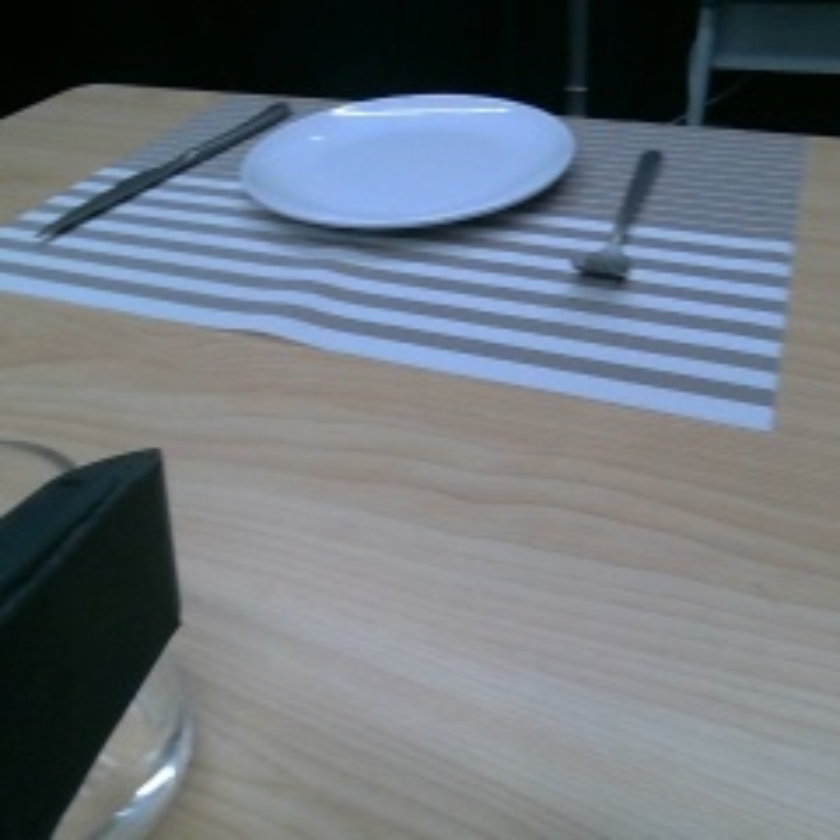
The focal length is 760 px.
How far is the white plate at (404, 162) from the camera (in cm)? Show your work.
Real span ≈ 19.8 cm
Opposite edges: (246, 161), (568, 161)
Span in pixels = 568 - 246 = 322 px
Depth = focal length × real span / span in pixels = 760 × 19.8 / 322 = 46.7 cm
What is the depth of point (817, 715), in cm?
19.9
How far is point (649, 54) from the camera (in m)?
2.077
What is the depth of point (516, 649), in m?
0.219
